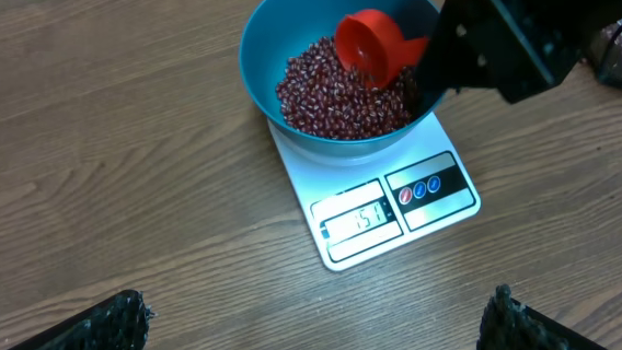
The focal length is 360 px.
Work out how far left or right the red scoop at pixel (368, 47) is from the claw. Answer: right 4.0 cm
How far to the left or right of where the gripper is pointing is the white scale at pixel (390, 211)? Answer: right 6.3 cm
how far to the blue bowl at pixel (258, 54) from gripper tips in each direction Answer: left 5.2 cm; up 4.0 cm; forward 24.9 cm
In this camera frame, is the red scoop at pixel (368, 47) above or below where the gripper is pointing, i.e. should it move up or down? Answer: up
How far does the arm still need to advance before the fingertips are even with the white scale at pixel (390, 211)? Answer: 20.4 cm
